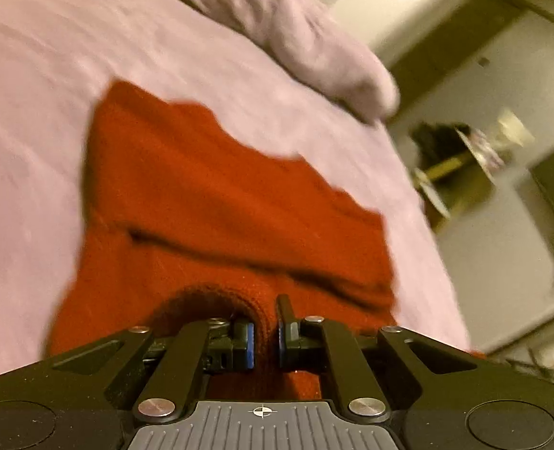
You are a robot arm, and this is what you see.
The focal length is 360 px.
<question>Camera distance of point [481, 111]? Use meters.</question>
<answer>2.482 m</answer>
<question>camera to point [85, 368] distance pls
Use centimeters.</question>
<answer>7.5 cm</answer>
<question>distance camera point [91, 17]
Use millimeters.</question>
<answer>437 mm</answer>
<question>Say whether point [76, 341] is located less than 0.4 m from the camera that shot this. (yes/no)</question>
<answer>yes</answer>
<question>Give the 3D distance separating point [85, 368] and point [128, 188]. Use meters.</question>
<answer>0.255 m</answer>
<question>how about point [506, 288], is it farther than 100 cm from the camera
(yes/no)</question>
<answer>yes</answer>
